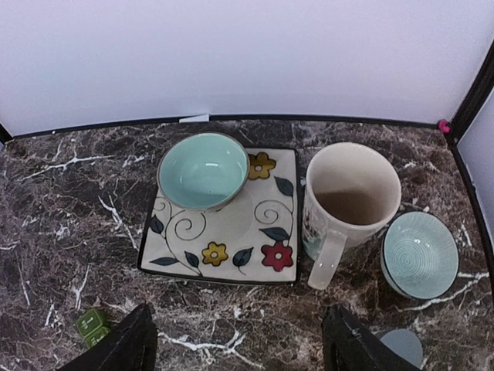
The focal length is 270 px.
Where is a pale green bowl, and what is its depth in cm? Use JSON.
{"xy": [202, 171], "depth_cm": 36.8}
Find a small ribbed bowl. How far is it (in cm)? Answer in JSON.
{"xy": [421, 256], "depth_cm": 28.2}
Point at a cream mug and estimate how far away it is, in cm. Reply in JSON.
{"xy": [351, 197], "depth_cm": 27.4}
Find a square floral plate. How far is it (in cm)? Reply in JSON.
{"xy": [232, 247], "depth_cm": 33.5}
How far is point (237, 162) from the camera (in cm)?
34.4
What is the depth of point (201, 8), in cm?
33.1
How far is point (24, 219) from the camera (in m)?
0.40
